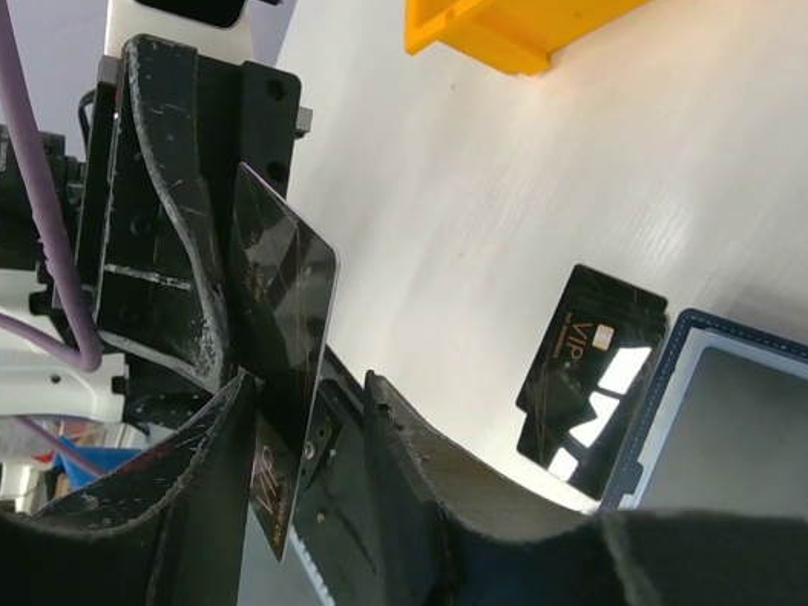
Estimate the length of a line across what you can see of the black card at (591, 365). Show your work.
Real size ≈ 10.2 cm
Edges: (549, 470), (625, 282)
Size in the image = √((625 - 549)² + (470 - 282)²) = 203 px
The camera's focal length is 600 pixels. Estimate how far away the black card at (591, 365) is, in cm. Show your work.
Distance = focal length × real size / size in the image = 600 × 10.2 / 203 = 30.1 cm
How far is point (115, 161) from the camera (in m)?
0.19
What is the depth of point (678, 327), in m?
0.25
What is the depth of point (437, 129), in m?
0.42
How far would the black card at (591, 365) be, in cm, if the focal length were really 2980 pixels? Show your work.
Distance = focal length × real size / size in the image = 2980 × 10.2 / 203 = 149.7 cm
